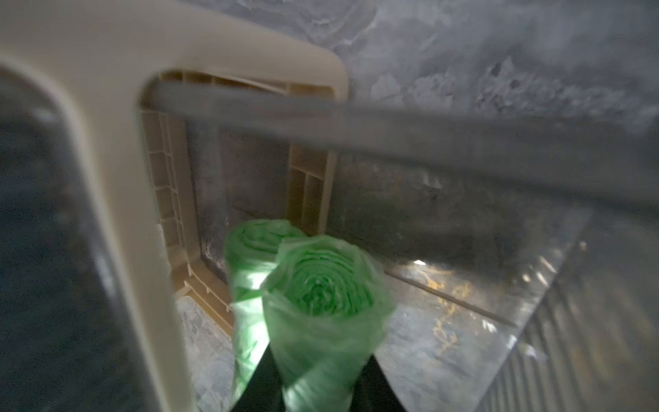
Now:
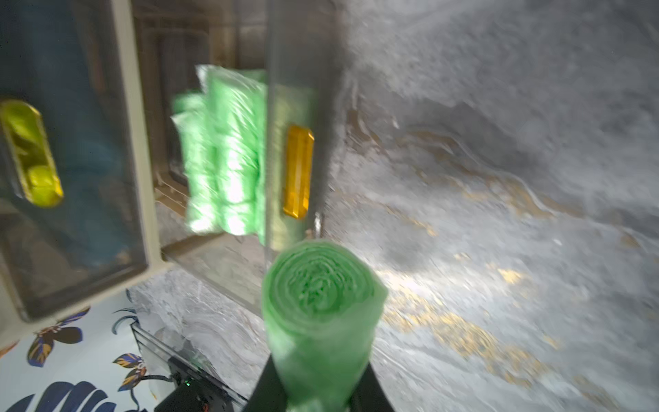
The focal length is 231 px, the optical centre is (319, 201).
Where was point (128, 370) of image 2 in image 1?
out of view
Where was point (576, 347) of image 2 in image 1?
out of view
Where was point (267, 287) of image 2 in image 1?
moved
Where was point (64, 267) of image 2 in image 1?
out of view
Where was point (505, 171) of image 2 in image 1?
out of view
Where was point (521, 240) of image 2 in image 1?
out of view
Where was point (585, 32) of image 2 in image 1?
out of view
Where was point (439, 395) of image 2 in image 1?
out of view
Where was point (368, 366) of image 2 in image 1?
on the gripper
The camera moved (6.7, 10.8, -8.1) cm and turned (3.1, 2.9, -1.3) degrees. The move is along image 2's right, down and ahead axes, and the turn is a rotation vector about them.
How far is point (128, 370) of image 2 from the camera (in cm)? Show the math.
In image 1: out of view, so can't triangulate
Depth ~ 57.8 cm
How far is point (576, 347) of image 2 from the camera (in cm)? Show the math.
In image 1: out of view, so can't triangulate
Depth ~ 12.4 cm
